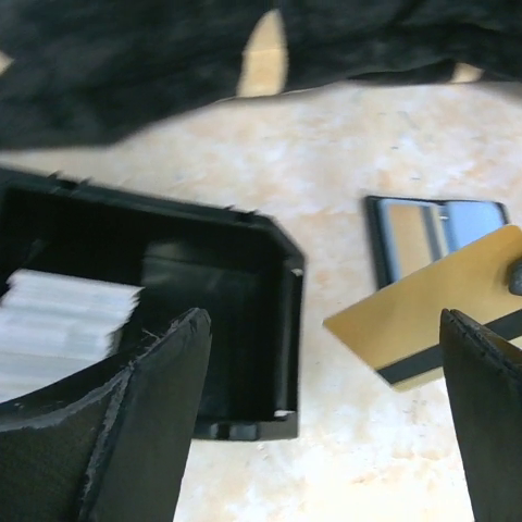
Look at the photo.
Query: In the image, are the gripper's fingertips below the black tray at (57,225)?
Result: Yes.
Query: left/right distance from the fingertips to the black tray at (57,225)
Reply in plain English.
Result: 14.3 centimeters to the left to line up with the black tray at (57,225).
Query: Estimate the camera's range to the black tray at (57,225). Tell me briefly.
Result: Around 25.1 centimeters.
